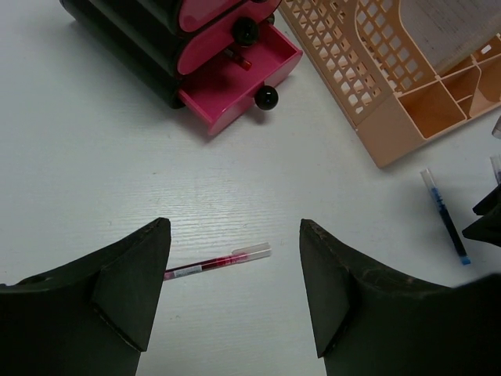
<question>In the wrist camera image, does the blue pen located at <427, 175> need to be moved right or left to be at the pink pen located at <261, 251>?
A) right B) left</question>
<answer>B</answer>
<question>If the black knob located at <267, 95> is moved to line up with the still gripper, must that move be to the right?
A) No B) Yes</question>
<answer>A</answer>
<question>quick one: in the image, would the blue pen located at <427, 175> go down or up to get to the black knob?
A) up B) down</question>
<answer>A</answer>
